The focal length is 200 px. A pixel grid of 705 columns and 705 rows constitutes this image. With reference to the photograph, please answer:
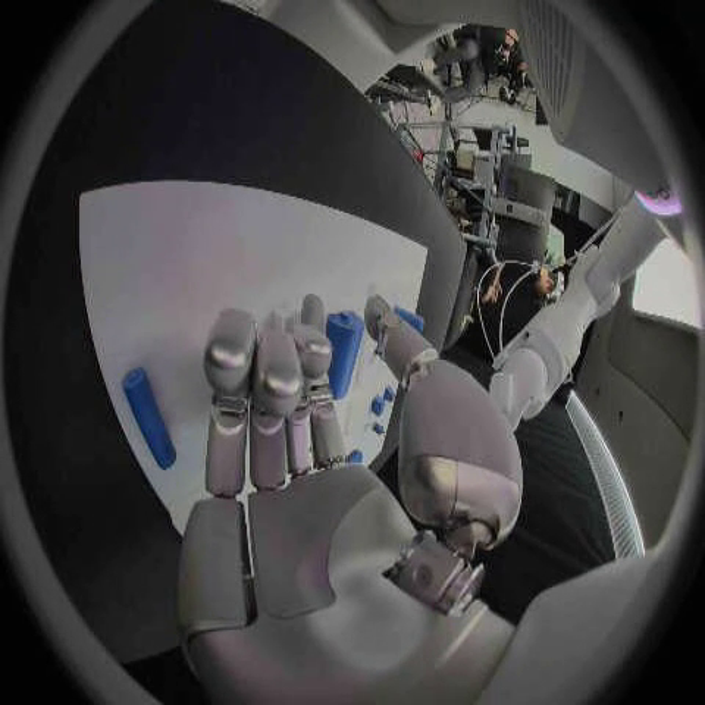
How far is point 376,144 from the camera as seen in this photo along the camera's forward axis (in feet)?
0.491

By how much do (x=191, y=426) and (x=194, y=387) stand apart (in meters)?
0.025

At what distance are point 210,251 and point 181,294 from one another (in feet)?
0.082

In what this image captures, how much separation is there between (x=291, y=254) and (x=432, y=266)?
1.033ft

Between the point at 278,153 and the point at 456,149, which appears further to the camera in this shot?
the point at 456,149

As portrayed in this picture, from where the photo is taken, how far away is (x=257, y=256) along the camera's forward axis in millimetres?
112

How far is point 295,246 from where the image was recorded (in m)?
0.130

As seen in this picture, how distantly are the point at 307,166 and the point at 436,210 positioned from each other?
0.924ft

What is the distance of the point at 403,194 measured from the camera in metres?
0.208

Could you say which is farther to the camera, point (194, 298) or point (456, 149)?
point (456, 149)

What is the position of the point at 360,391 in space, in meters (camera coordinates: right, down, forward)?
(0.018, 0.045, 0.269)

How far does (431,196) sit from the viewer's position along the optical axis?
0.266m

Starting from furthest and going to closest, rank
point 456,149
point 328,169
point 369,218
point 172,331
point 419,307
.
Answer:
point 456,149, point 419,307, point 369,218, point 328,169, point 172,331

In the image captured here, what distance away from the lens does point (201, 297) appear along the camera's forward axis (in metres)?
0.093

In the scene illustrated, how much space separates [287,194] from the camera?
4.39 inches

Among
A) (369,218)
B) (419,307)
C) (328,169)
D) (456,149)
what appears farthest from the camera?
(456,149)

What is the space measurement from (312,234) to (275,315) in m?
0.055

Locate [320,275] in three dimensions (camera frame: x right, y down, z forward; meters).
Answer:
(-0.021, -0.049, 0.155)

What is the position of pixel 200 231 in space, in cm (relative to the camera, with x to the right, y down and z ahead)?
(-7.8, -5.1, 8.1)

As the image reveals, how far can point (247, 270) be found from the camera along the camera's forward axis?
11.0cm

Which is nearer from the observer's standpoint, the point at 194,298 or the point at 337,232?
the point at 194,298

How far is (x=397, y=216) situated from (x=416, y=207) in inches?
2.23

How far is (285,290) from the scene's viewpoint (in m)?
0.135
